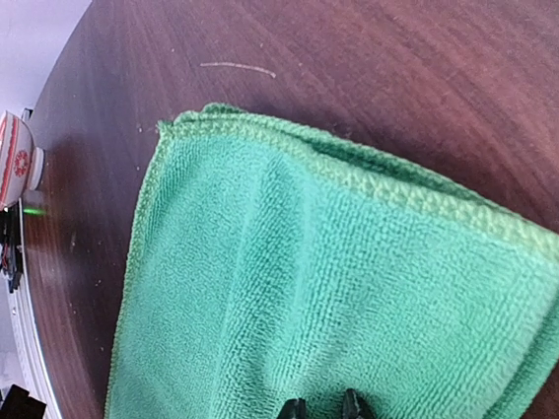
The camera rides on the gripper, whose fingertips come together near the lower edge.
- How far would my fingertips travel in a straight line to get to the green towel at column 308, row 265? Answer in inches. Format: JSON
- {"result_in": 1.8}
